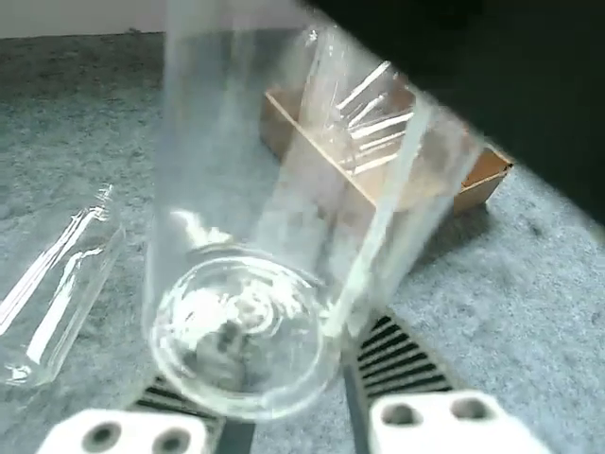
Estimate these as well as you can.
Question: How far is the spot at 212,431 from me, looking through this camera?
Answer: 0.076m

Question: Estimate the distance from the camera to the spot at 503,216.
Answer: 0.365m

Question: What's farther from the viewpoint: the spot at 97,194 or the spot at 415,351?
Answer: the spot at 97,194

